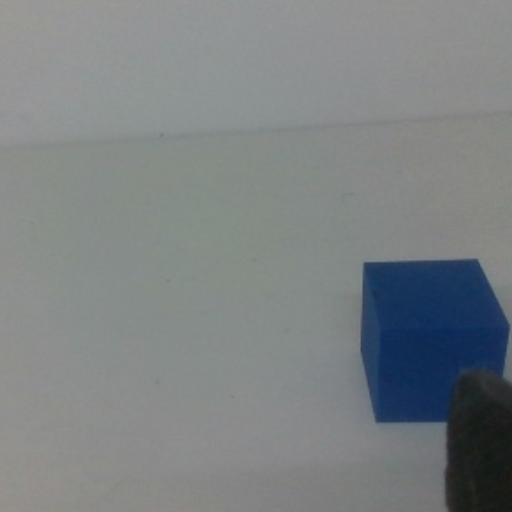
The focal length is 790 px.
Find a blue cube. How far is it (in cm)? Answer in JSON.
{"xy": [435, 321], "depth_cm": 31.1}
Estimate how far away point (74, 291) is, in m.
0.451
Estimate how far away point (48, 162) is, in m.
0.611
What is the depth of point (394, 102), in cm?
61.8
